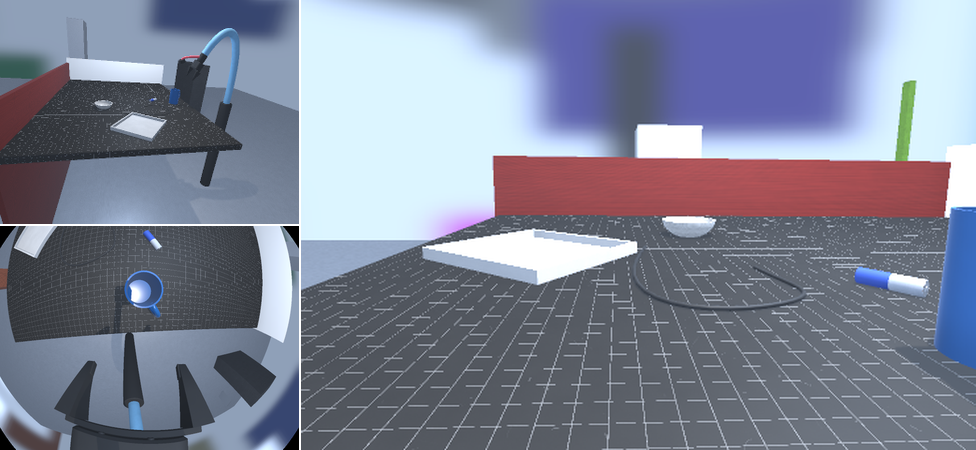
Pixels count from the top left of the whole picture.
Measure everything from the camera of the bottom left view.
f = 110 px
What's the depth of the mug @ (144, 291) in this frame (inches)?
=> 10.3
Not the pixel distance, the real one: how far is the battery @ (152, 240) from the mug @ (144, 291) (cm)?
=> 14.6
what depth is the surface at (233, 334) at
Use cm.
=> 142.3
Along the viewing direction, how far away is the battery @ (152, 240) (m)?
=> 0.198
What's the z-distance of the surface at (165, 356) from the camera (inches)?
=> 51.3
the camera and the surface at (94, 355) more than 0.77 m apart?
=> yes
